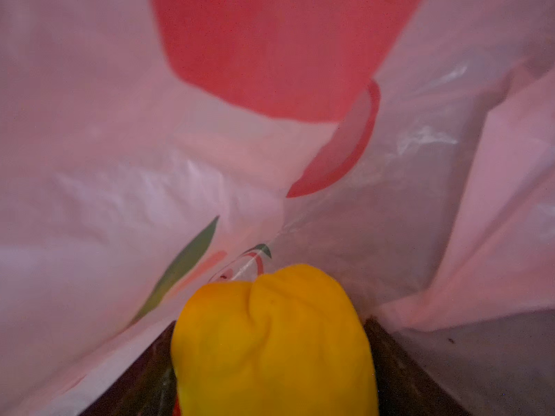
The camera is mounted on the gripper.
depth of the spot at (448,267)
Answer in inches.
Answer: 3.5 in
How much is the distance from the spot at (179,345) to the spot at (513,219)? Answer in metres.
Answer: 0.117 m
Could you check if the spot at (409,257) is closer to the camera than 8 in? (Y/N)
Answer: Y
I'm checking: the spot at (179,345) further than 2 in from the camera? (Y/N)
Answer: Y
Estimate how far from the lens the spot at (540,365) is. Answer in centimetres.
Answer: 7.4 cm
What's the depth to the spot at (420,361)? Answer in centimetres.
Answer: 8.9 cm
